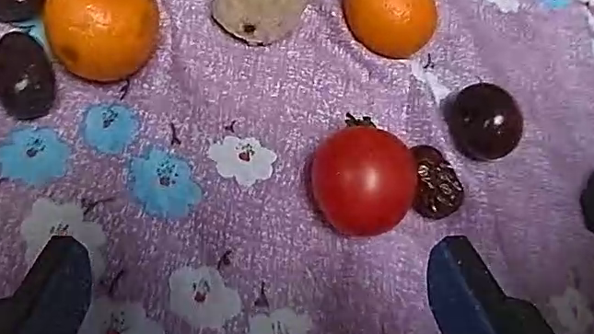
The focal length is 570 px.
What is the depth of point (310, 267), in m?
0.164
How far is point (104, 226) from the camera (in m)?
0.153
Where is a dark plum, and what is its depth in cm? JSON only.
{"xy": [485, 120], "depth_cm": 19.4}
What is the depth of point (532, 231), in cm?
19.5
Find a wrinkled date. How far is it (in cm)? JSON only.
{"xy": [439, 185], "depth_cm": 17.7}
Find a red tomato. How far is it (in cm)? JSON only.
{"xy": [363, 180], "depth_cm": 15.8}
